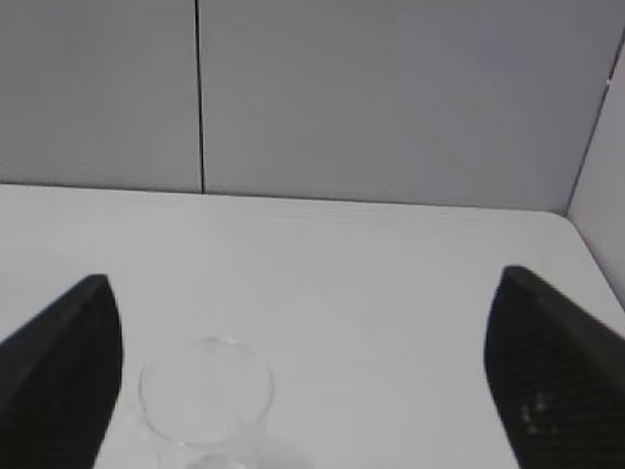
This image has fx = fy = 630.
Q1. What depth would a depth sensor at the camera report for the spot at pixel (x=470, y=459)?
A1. 41.7 cm

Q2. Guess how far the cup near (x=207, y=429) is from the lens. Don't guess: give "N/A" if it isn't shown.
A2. 42.2 cm

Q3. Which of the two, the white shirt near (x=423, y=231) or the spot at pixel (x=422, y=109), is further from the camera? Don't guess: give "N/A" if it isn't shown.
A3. N/A

